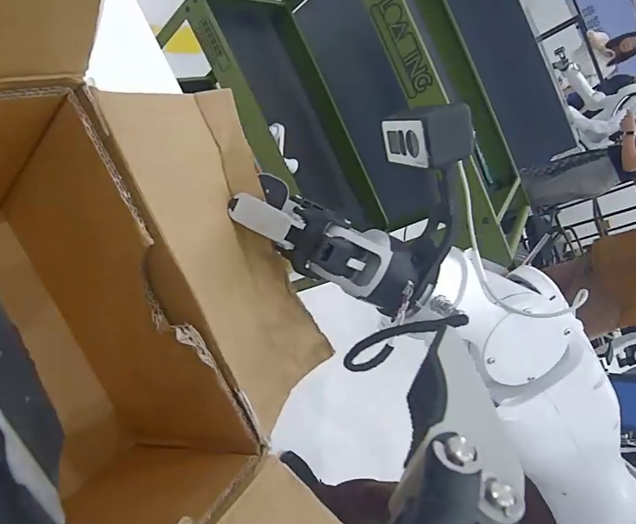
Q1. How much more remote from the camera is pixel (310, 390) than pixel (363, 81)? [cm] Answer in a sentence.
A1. Pixel (310, 390) sits 39.5 cm further back.

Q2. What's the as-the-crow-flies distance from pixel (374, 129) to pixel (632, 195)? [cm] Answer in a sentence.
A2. It comes to 414.4 cm.

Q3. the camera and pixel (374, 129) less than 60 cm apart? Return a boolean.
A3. false

